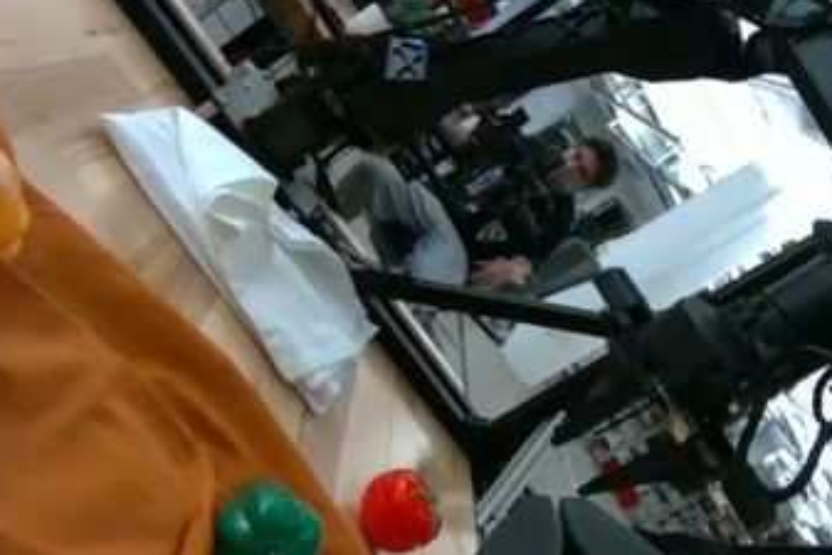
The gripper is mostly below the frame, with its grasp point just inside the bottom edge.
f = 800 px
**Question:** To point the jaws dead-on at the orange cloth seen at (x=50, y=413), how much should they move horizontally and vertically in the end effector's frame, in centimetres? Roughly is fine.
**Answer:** In the gripper frame, pointing the fingers straight at the orange cloth seen at (x=50, y=413) calls for a shift of 18 centimeters left and 5 centimeters down.

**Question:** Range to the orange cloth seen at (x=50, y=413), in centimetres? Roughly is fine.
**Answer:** Judging by eye, the orange cloth is 31 centimeters from the camera.

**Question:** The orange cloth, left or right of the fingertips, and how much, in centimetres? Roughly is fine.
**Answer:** With respect to the gripper tips, the lateral displacement of the orange cloth is 18 centimeters left.

